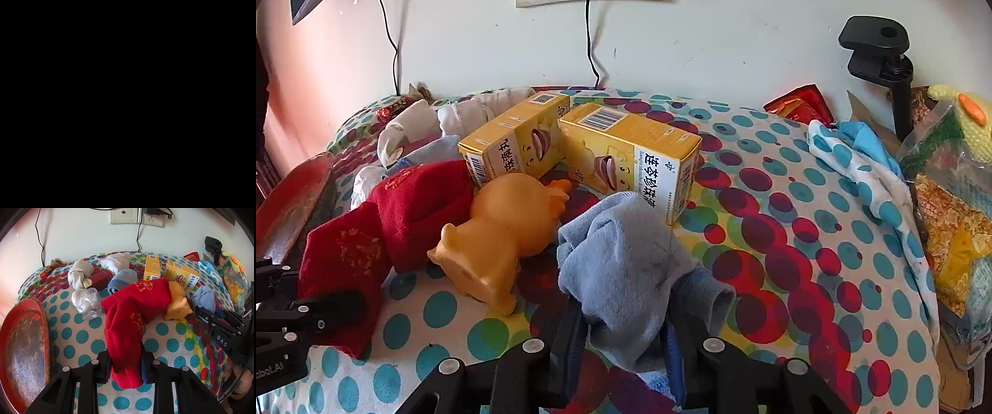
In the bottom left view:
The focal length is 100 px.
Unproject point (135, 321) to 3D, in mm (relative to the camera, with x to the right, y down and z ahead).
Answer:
(11, 4, 108)

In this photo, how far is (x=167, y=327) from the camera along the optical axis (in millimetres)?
157

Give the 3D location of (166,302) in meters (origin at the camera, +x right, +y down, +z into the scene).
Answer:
(0.056, -0.020, 0.121)

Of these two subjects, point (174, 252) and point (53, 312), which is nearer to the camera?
point (53, 312)

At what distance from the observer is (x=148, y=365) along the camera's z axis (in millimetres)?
75

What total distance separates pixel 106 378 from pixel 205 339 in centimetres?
19.0

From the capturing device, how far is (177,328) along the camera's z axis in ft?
0.513

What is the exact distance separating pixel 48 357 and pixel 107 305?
11.6cm

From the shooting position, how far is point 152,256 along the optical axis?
7.34 inches

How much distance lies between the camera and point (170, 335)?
0.493 feet

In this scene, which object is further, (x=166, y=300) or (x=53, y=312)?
(x=53, y=312)

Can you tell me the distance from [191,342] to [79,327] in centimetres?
20.2

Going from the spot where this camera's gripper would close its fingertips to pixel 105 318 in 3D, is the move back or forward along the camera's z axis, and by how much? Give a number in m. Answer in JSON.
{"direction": "forward", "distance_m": 0.036}

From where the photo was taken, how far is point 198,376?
109mm

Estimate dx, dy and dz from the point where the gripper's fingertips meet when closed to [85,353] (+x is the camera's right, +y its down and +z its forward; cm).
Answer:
(-6.2, 2.2, 0.6)

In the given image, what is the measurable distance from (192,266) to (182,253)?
0.070 m

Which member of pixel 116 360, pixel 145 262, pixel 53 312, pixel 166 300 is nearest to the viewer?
pixel 116 360

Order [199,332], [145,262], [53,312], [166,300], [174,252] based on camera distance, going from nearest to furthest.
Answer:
[166,300], [199,332], [53,312], [145,262], [174,252]

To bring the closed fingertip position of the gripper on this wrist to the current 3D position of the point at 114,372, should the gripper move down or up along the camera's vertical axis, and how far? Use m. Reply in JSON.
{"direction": "down", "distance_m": 0.020}

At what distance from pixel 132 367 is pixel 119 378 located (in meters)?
0.018

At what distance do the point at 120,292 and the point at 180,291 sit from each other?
0.337ft

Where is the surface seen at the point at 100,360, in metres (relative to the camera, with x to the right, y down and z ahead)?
(-0.022, 0.040, 0.081)

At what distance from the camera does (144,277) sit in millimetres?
166

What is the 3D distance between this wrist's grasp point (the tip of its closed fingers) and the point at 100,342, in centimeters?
4.1

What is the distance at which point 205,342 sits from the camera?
140mm

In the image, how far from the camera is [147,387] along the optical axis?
11.2 cm
